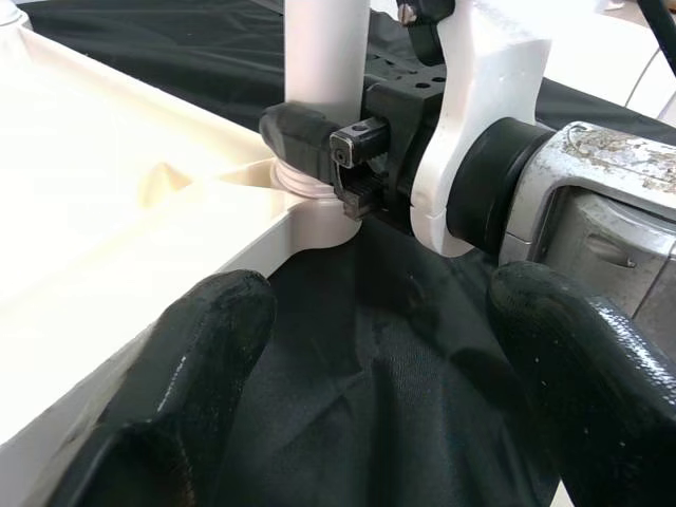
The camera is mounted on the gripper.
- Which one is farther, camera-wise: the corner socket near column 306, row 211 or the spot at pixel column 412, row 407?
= corner socket near column 306, row 211
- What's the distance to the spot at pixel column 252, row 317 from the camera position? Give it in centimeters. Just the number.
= 8.8
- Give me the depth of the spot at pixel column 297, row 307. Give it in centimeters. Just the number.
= 20.2
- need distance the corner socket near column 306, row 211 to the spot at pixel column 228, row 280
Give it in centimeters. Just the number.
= 11.6
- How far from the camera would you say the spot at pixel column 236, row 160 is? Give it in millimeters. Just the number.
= 239
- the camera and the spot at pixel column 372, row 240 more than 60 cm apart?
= no
